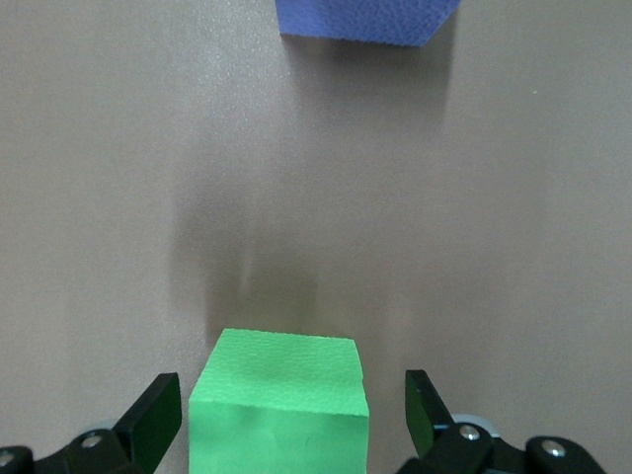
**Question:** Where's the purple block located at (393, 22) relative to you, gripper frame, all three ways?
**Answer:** right by 0.04 m / up by 0.14 m / back by 0.01 m

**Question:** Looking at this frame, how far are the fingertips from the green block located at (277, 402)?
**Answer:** 0.05 m

